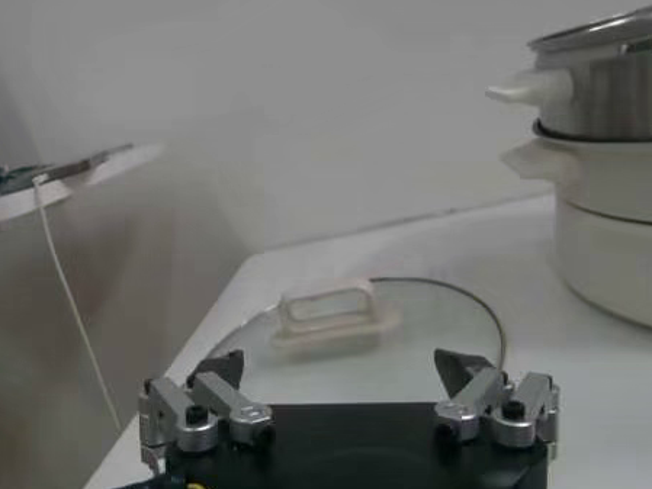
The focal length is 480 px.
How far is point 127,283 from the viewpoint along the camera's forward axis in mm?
842

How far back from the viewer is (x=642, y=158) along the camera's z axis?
1.022 feet

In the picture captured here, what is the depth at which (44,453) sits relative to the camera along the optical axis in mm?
1037

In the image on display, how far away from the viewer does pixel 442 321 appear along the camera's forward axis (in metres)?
0.443

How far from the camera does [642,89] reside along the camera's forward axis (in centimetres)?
29.5

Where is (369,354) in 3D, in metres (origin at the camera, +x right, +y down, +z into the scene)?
(0.038, 0.097, 0.422)

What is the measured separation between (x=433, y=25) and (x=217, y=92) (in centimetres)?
32.1

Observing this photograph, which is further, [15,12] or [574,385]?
[15,12]

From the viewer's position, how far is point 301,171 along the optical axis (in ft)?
2.410

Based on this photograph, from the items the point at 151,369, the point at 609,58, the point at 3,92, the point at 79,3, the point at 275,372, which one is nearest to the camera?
the point at 609,58

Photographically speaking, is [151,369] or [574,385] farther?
[151,369]

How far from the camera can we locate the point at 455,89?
0.667 m

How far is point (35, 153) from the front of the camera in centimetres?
77.6

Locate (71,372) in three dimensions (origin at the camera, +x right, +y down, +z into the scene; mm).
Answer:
(-514, 258, 944)

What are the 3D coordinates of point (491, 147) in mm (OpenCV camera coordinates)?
(237, -139, 689)

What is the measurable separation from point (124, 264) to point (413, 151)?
0.528m

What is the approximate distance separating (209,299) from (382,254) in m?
0.350

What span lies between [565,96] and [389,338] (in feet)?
0.793

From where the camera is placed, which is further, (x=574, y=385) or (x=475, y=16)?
(x=475, y=16)

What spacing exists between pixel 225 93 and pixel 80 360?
609 millimetres

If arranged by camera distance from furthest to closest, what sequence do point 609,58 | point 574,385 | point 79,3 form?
point 79,3 → point 574,385 → point 609,58

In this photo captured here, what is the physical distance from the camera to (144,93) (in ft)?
2.364

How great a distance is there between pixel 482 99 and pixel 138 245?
1.957 feet
